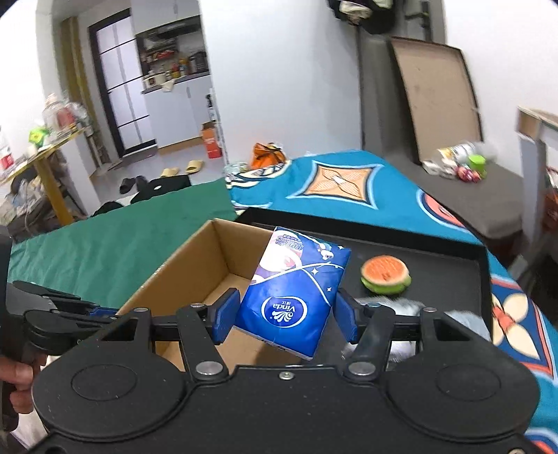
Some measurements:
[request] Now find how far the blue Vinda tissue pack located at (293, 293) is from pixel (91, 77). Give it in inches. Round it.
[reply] The estimated distance from the blue Vinda tissue pack located at (293, 293) to pixel (91, 77) is 146 inches.
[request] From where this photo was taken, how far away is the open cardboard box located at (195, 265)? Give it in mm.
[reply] The distance between the lens and the open cardboard box located at (195, 265) is 315 millimeters.
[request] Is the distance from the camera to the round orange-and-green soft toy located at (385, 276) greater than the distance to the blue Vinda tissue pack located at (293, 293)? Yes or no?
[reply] Yes.
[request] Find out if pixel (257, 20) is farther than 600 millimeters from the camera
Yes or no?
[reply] Yes.
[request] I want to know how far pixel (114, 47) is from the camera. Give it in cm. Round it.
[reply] In camera coordinates, pixel (114, 47) has a depth of 204 centimeters.
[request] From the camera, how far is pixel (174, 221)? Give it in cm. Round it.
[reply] Pixel (174, 221) has a depth from the camera of 56 centimeters.
